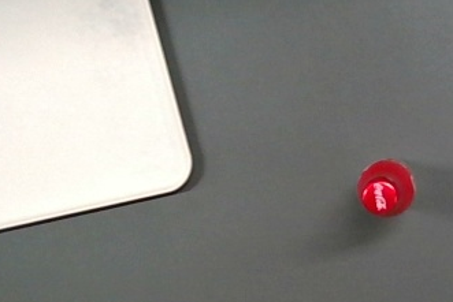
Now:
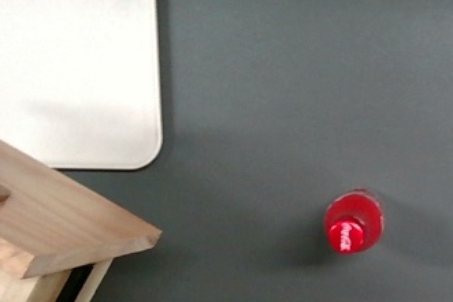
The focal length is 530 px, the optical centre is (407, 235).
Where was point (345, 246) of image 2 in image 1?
[381, 206]
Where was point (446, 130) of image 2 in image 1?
out of view
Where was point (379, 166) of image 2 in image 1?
[399, 134]
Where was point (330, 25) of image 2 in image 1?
[322, 10]
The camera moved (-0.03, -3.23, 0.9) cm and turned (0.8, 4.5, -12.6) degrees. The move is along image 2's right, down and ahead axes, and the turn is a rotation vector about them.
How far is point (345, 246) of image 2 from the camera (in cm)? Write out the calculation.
Same point in image 1: (381, 206)
Lens distortion: small
With the camera's turn undone = (381, 206) rotated by (-0.8, -4.5, 12.6) degrees = (346, 204)
Parallax in y = 204 − 246 = -42 px
Pixels from centre = 204 − 235 = -31 px
Depth = (focal length × move down − pixels from centre × move ahead) ÷ parallax = (530 × (-3.23) − (-31) × 0.9) ÷ (-42) = (-1711.9 − (-27.9)) ÷ (-42) = -1684 ÷ (-42) = 40.1 cm
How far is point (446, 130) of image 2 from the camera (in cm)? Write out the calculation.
Same point in image 1: out of view, so can't triangulate
Estimated depth ≈ 57.4 cm
